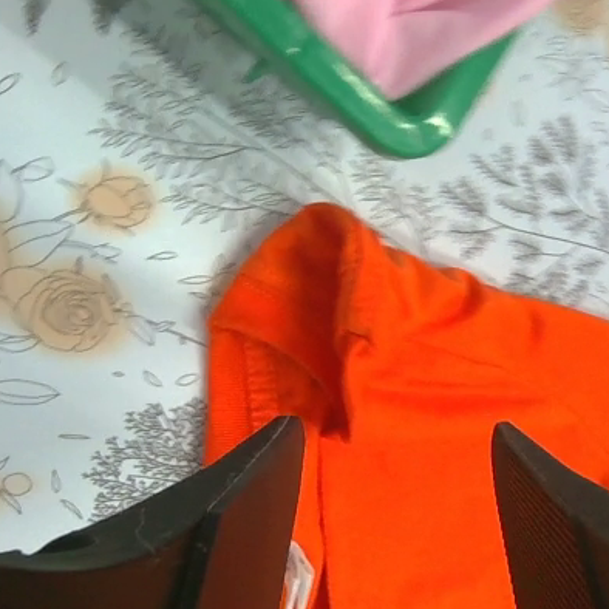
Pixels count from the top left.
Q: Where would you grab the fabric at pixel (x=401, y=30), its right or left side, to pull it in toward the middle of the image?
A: Left
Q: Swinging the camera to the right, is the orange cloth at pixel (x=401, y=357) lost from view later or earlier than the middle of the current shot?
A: Later
